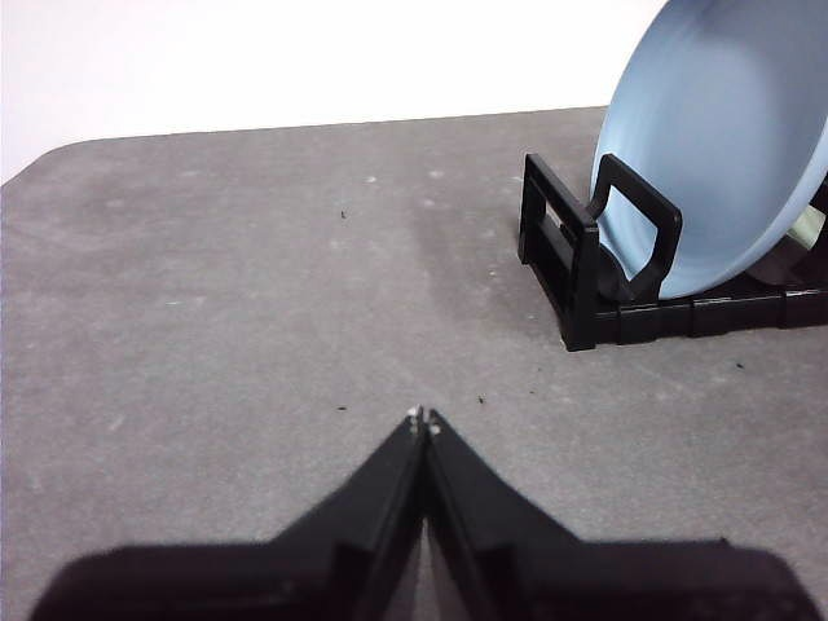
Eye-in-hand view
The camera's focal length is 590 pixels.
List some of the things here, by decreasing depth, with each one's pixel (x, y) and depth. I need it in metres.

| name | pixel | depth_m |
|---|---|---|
| light blue plate | [721, 105] | 0.353 |
| black dish rack | [593, 300] | 0.325 |

